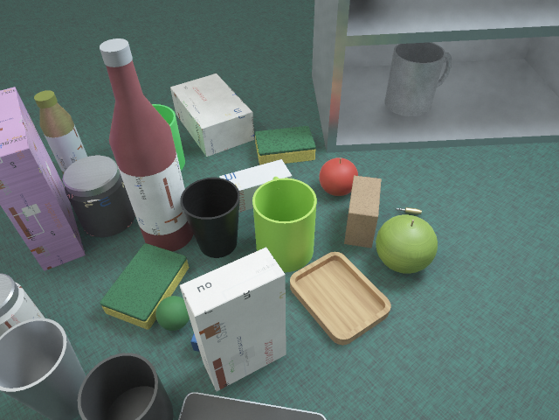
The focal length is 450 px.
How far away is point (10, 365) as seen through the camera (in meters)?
0.45

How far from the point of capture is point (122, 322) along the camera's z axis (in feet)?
1.88

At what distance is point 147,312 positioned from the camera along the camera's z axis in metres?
0.55

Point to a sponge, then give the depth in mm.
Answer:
(285, 145), 775 mm

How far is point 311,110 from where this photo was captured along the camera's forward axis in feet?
2.96

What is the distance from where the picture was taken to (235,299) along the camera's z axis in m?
0.41

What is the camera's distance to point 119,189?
0.64 m

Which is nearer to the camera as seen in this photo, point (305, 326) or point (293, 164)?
point (305, 326)

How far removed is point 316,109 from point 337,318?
1.558 feet

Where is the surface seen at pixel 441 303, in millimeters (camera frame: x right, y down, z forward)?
(211, 121, 589)

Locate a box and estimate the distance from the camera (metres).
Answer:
(362, 212), 0.612 metres

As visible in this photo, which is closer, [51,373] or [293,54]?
[51,373]

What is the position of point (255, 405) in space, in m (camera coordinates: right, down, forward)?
(-0.027, 0.216, 0.492)

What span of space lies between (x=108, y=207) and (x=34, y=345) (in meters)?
0.22

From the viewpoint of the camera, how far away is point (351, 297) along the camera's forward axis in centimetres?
59.4

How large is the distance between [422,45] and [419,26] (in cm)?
18.3

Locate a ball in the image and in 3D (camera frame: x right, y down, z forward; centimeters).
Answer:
(172, 313), at (-13.0, 12.6, 53.8)

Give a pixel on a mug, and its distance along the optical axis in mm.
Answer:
[415, 78], 797 mm

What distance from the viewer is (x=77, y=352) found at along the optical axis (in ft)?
1.79

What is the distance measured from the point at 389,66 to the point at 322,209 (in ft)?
1.49

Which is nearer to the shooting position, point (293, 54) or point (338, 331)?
point (338, 331)
